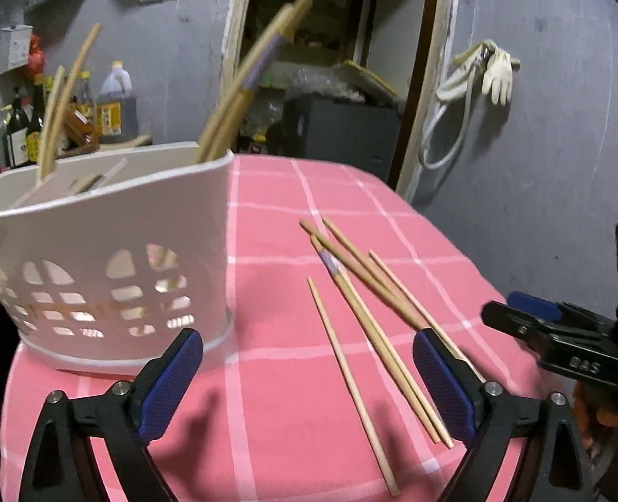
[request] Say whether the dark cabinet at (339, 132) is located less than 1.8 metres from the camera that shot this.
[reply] Yes
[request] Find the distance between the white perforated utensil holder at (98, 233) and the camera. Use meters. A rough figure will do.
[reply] ~0.08 metres
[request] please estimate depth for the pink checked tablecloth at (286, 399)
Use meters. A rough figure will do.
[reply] ~0.15 metres
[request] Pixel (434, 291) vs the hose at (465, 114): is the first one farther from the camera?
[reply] No
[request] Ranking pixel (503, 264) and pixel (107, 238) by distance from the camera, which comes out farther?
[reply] Pixel (503, 264)
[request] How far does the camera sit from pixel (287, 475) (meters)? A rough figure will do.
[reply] ~0.10 metres
